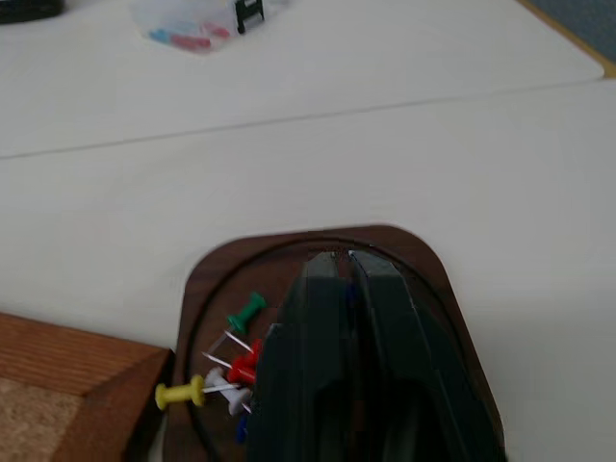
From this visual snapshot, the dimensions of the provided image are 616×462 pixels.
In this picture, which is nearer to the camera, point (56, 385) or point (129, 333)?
point (56, 385)

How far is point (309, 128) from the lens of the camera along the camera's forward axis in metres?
0.22

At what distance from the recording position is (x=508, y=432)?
0.11m

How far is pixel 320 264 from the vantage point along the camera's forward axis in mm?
84

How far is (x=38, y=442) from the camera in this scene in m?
0.11

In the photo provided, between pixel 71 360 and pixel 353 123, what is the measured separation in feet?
0.58

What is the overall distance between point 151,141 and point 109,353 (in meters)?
0.13

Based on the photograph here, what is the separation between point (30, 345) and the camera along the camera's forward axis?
126 mm

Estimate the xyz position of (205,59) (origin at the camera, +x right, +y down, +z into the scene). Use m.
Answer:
(-0.071, -0.126, 0.274)

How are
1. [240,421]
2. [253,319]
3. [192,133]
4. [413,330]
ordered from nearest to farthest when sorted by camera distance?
1. [413,330]
2. [240,421]
3. [253,319]
4. [192,133]

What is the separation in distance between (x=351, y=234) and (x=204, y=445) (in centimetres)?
9.0

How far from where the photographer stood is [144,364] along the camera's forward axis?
12.1 cm

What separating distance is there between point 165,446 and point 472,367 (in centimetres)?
9.4

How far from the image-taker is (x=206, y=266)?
0.483 ft

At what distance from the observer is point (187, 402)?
0.12 m

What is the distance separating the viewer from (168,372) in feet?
0.40

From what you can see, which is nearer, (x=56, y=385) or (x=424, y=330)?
(x=424, y=330)

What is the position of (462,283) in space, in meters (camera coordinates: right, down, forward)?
(0.062, 0.020, 0.145)

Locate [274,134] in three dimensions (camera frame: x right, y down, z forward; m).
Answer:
(-0.016, -0.055, 0.215)

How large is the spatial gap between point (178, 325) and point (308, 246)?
0.06 metres

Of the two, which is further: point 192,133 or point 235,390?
point 192,133

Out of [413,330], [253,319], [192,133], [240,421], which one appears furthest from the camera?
[192,133]

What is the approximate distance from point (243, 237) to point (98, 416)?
85 millimetres
